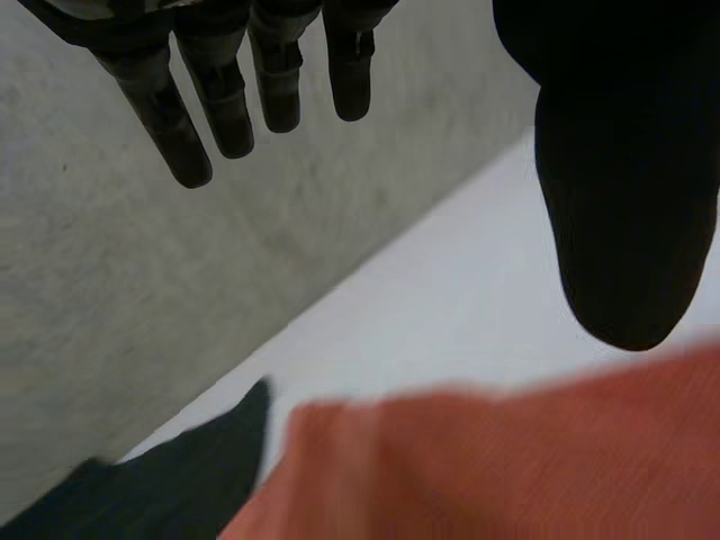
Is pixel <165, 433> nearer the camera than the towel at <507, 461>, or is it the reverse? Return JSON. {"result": "towel at <507, 461>"}
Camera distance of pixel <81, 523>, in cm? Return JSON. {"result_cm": 38}
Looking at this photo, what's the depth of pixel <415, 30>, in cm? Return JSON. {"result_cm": 74}
